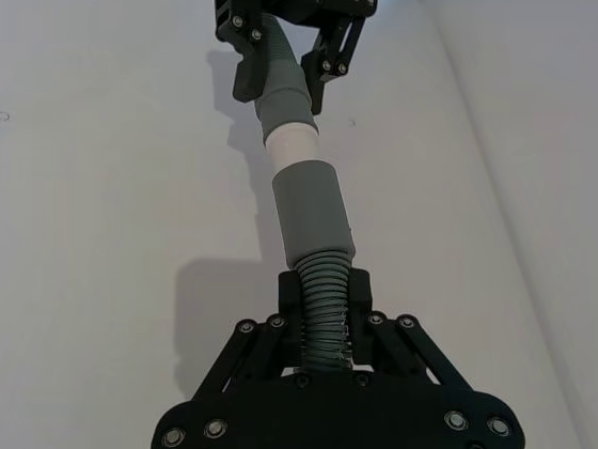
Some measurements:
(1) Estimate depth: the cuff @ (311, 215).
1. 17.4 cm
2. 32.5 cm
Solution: 1. 17.4 cm
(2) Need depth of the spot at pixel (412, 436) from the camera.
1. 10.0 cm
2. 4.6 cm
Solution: 1. 10.0 cm
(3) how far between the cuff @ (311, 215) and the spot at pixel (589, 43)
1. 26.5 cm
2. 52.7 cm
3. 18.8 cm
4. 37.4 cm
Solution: 2. 52.7 cm
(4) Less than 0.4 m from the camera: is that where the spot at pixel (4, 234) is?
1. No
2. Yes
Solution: 2. Yes
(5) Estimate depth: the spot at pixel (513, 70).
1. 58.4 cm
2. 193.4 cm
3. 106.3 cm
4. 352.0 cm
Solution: 1. 58.4 cm
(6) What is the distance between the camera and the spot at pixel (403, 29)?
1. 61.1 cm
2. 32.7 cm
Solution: 1. 61.1 cm
